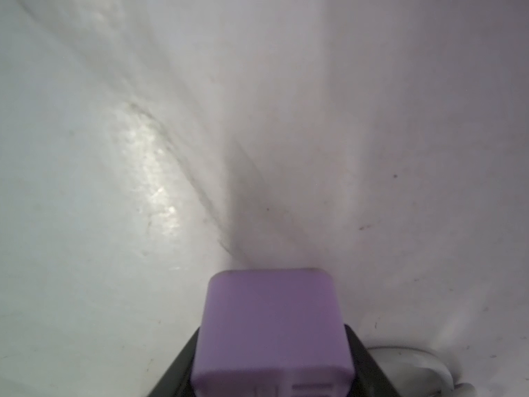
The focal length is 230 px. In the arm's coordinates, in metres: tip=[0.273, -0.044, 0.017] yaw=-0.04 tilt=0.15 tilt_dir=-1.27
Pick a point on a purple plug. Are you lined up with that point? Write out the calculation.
Purple plug: at (267, 310)
Spot straight below the gripper: (276, 325)
Error right in the image ≈ -0.004 m
Error up in the image ≈ 0.028 m
Image right, in the arm's axes = (cos(yaw), sin(yaw)) = (cos(-0.04), sin(-0.04)) = (0.999, -0.040)
Image up, in the arm's axes = (-sin(yaw), cos(yaw)) = (0.040, 0.999)
Move = error right * image right + error up * image up = -0.004 * (0.999, -0.040) + 0.028 * (0.040, 0.999) = (-0.003, 0.028) m
Goal = tip + move = (0.273, -0.044) + (-0.003, 0.028) = (0.270, -0.016) m
Length of the move = sqrt((-0.003)^2 + 0.028^2) = 0.028 m
Lined up (within 0.02 m)? 0.028 >= 0.02, so no
